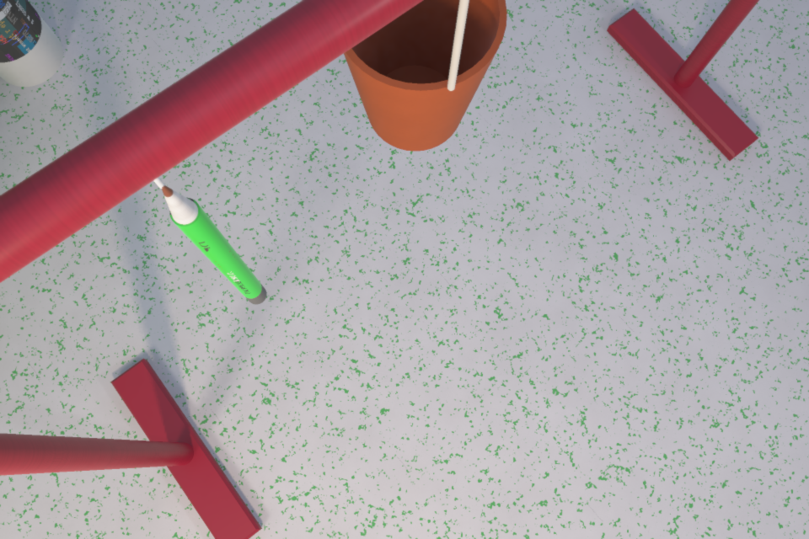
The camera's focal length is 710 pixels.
Comparing the pen near (213, 244) and the cup near (425, 61), the smaller distance from the camera belongs to the pen.
The estimated depth of the surface at (96, 7) from the camera is 65 centimeters.
In the comparison between the surface at (58, 451) and the surface at (179, 452), the closer to the camera is the surface at (58, 451).
The camera is separated from the surface at (155, 446) by 46 centimeters.
